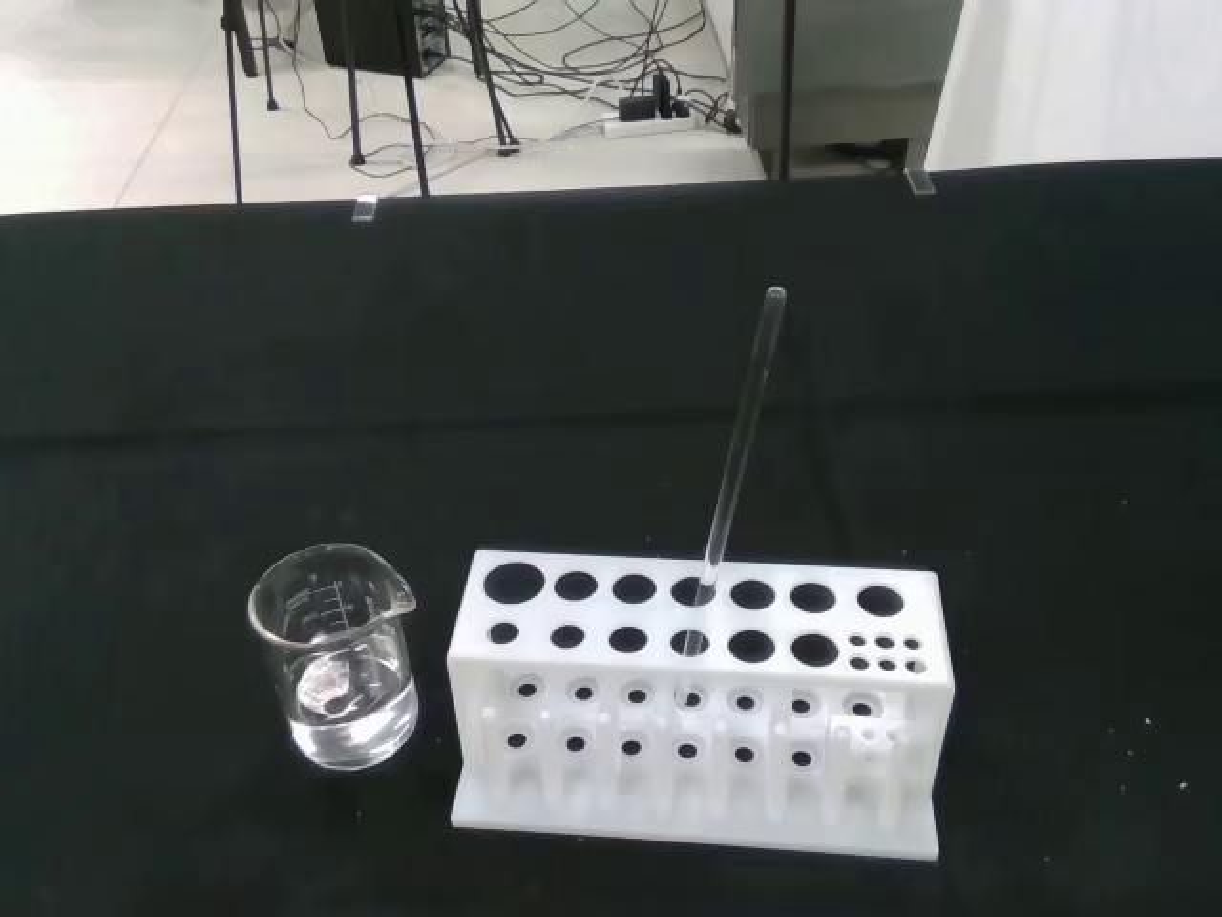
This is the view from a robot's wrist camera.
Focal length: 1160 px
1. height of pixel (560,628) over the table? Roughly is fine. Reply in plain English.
Its height is 9 centimeters.
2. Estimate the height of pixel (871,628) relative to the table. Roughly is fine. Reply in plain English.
Its height is 9 centimeters.
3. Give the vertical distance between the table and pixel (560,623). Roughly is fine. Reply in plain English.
It's 9 centimeters up.
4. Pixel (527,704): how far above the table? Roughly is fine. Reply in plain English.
It's 5 centimeters up.
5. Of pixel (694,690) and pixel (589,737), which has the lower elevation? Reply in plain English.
Pixel (589,737) is lower.
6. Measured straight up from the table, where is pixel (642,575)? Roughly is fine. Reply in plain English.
Its height is 9 centimeters.
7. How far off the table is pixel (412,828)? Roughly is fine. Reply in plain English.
Its height is 0 centimeters.
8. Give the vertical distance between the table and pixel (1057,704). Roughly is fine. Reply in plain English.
Its height is 0 centimeters.
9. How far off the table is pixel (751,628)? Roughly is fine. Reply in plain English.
Its height is 9 centimeters.
